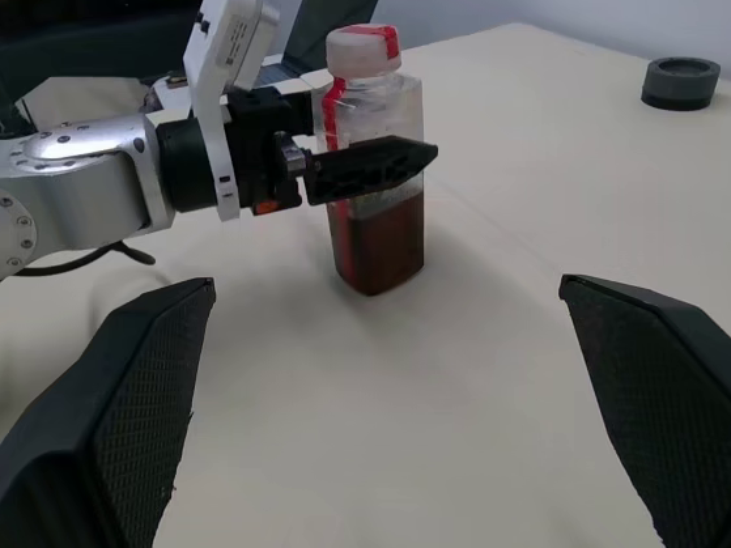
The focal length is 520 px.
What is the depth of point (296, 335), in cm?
31.5
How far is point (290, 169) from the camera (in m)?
0.246
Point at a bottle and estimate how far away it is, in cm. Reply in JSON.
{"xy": [372, 101], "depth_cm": 26.2}
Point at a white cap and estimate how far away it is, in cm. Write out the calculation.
Pixel: (362, 51)
Edges: (327, 52), (399, 52)
Size in pixels = 399 - 327 = 72 px
Physical size ≈ 3.6 cm
Distance from the camera = focal length * physical size / size in pixels = 520 * 3.6 / 72 = 26.0 cm
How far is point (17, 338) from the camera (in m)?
0.339
